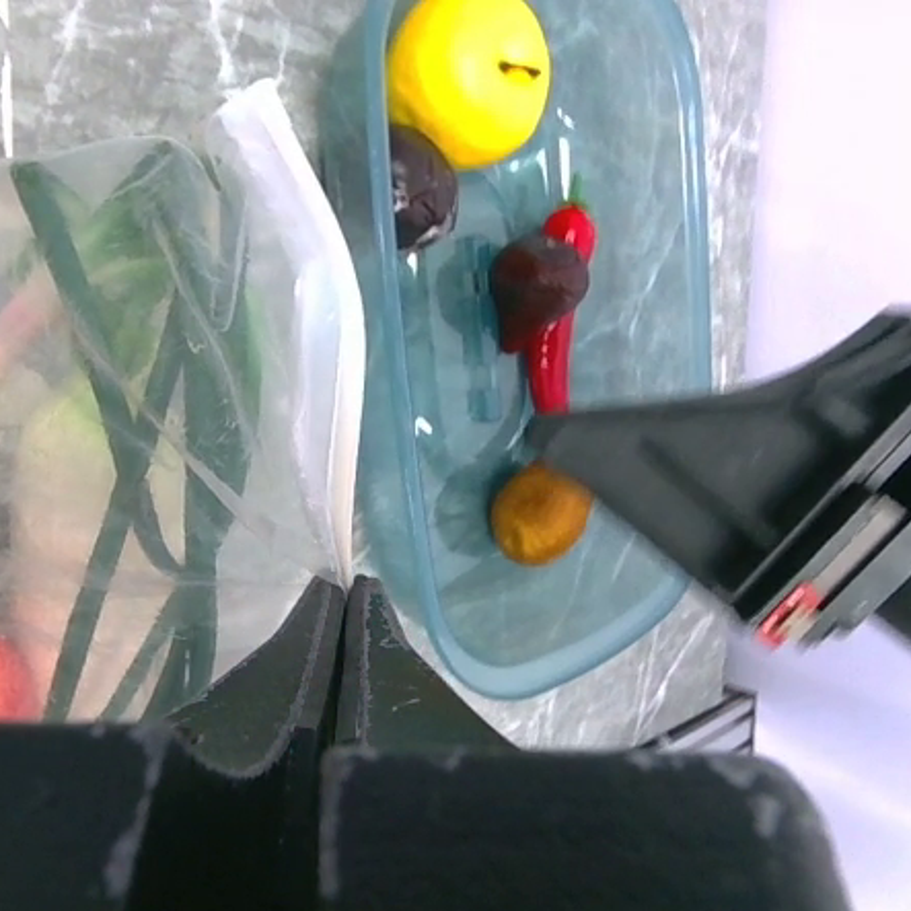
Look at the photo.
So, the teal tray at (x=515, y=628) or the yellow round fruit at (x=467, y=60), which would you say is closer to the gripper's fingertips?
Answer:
the yellow round fruit
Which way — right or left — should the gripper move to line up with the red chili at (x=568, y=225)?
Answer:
right
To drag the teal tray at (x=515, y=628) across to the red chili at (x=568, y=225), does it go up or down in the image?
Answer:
up
